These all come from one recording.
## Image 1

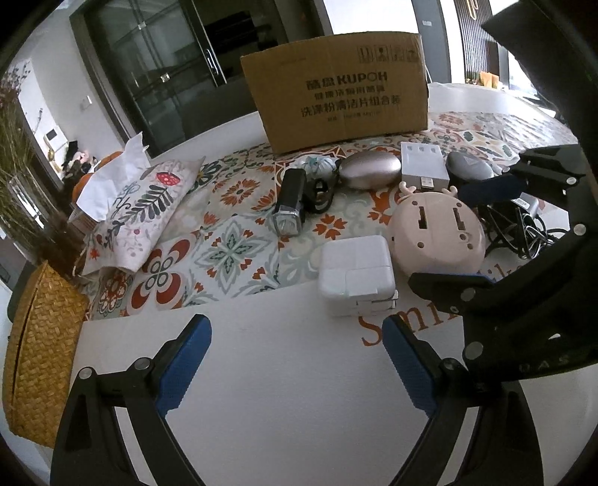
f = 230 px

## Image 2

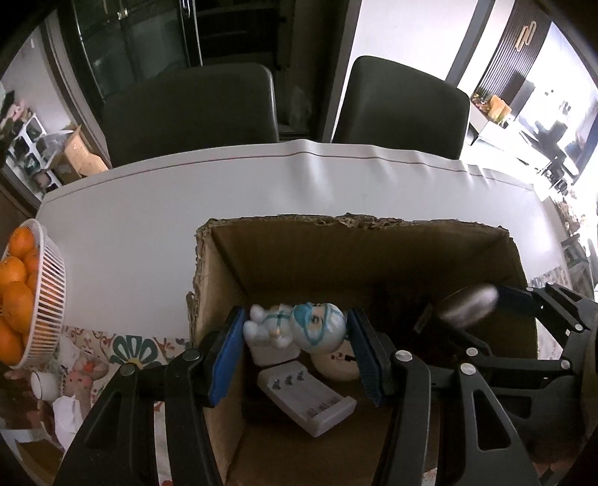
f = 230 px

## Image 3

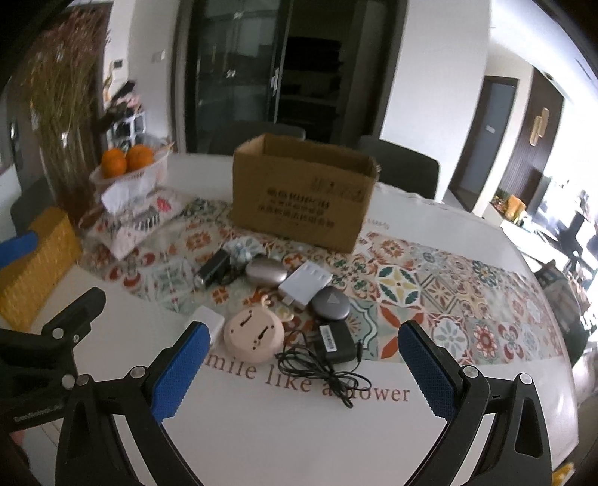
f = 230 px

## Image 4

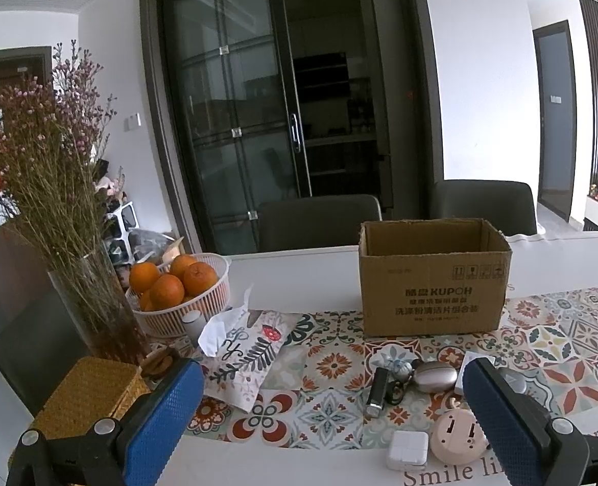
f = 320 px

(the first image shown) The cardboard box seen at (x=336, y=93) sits 23 cm from the camera.
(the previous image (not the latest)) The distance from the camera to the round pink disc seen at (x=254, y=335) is 24 cm.
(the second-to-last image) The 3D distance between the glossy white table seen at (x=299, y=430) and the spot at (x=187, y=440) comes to 13 cm.
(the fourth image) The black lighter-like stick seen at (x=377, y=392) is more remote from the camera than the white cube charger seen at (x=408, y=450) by 9 cm.
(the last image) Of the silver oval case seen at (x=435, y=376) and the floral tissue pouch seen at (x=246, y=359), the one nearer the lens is the silver oval case.
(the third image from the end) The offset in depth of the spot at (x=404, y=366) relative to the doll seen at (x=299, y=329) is -3 cm.
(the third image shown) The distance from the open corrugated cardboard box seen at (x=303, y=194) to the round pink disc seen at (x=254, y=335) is 22 cm.
